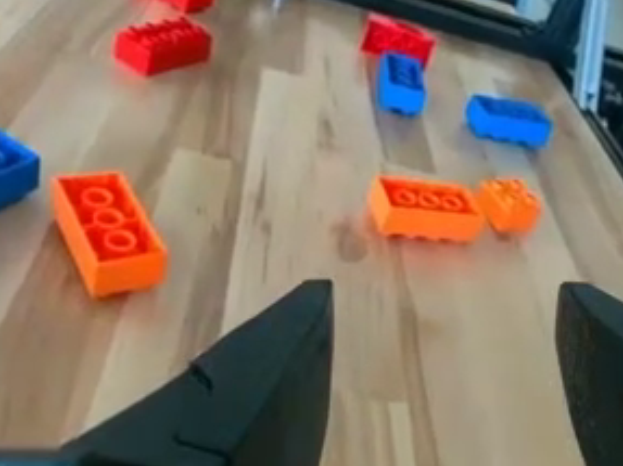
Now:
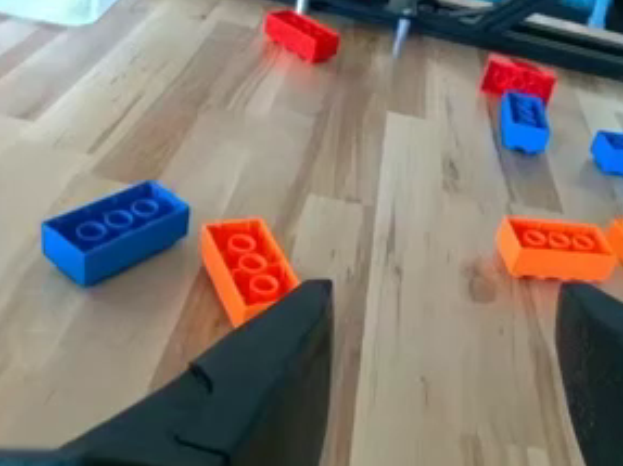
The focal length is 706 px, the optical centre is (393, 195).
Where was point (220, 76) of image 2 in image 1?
[82, 21]
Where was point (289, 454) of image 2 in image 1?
on the gripper
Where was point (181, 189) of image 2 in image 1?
[31, 139]
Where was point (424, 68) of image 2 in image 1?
[303, 24]
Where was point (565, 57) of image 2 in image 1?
[445, 21]
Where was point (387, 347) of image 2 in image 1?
[252, 305]
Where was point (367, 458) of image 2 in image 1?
hidden
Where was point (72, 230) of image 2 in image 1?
out of view
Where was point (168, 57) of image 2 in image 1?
out of view
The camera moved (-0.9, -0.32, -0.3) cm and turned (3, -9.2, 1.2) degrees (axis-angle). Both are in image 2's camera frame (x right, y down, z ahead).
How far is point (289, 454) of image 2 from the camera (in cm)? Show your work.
Match in image 1: it moves with the camera, so can't triangulate
Estimated depth ≈ 7.4 cm
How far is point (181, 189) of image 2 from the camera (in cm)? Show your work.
Match in image 1: (31, 139)
Lens distortion: small
Without the rotation = (31, 139) rotated by (-3, 9.2, -1.2) degrees = (164, 185)
Shift in x = 164 - 181 = -17 px
Pixels from centre = 164 - 393 = -229 px
Depth = (focal length * move right - pixels from centre * move ahead) / shift = (706 * (-0.9) - (-229) * (-0.3)) / (-17) = (-635.4 - 68.7) / (-17) = -704.1 / (-17) = 41.4 cm
